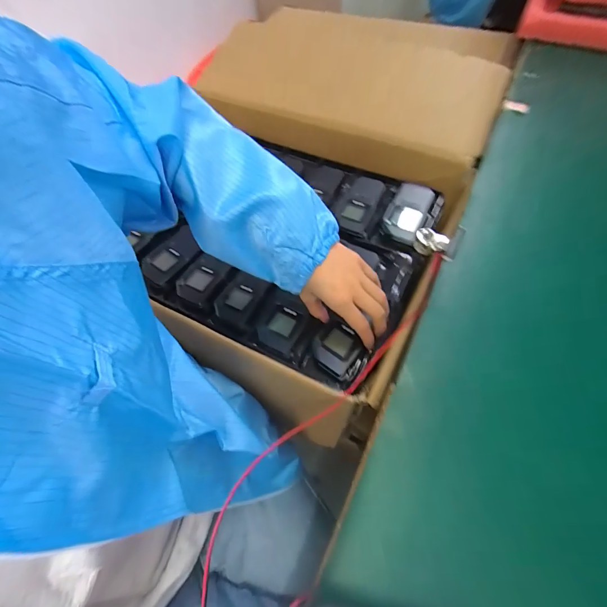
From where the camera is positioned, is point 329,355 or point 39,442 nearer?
point 39,442

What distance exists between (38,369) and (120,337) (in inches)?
2.29

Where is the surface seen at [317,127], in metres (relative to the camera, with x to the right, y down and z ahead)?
(0.024, -0.302, 0.558)

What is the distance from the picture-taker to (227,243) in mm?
344

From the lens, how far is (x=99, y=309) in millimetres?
204

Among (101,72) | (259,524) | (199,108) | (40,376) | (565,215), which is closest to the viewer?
(40,376)

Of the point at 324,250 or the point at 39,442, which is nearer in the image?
the point at 39,442

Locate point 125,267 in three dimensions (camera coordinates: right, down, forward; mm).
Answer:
(-124, -25, 226)

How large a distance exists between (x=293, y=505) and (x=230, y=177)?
15.47 inches

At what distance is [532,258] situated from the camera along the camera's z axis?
18.19 inches

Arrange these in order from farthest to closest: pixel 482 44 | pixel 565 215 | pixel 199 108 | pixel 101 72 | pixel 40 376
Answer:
pixel 482 44, pixel 565 215, pixel 199 108, pixel 101 72, pixel 40 376

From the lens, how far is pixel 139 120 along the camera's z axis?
269 millimetres

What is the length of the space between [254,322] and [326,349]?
0.330ft

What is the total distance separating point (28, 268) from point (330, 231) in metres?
0.257

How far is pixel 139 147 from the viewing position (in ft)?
0.917

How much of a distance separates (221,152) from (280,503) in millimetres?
406

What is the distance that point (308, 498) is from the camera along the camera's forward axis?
43.1 centimetres

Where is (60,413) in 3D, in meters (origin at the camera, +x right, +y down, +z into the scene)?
(-0.131, 0.059, 0.176)

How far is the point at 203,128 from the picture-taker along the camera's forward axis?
0.323 m

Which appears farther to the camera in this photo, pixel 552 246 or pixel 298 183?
pixel 552 246

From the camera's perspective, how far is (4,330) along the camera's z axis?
5.79 inches

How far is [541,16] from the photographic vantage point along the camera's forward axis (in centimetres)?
48.3

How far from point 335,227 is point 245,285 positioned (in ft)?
0.523
